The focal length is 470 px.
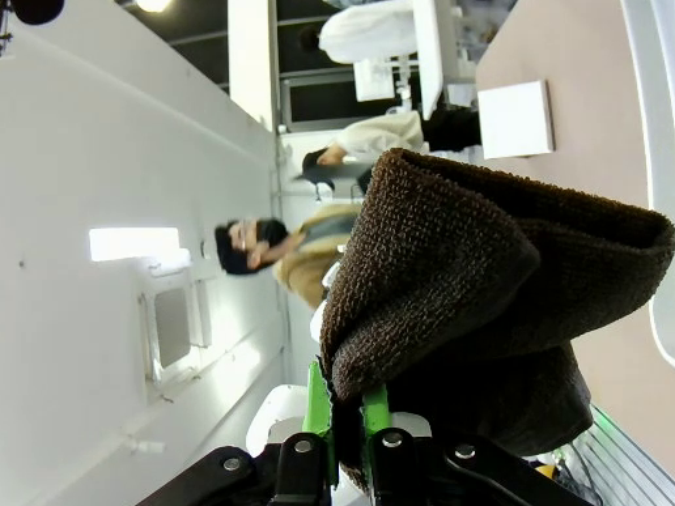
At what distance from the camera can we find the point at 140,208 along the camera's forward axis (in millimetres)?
2794

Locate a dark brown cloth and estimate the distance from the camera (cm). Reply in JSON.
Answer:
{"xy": [488, 279], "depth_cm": 10.9}

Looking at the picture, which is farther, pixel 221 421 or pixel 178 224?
pixel 221 421

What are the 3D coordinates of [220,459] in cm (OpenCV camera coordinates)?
(-2.6, 4.7, 10.0)

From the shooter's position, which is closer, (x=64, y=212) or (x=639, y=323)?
(x=639, y=323)

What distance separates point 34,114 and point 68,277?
0.812 m

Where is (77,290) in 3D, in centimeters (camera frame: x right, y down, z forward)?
(-130.6, 19.5, 216.3)

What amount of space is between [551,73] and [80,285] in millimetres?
2299

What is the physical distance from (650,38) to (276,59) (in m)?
5.554

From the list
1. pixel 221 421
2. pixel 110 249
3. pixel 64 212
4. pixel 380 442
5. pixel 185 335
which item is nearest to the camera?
pixel 380 442

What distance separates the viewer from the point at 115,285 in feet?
8.186

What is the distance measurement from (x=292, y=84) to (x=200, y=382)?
3672 millimetres

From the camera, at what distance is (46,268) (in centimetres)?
194.3

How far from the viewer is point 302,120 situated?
559.5cm

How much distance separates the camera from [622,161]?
437mm

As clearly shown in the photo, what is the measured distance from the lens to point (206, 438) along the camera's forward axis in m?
3.373

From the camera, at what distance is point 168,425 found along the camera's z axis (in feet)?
9.438

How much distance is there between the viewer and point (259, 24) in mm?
4946
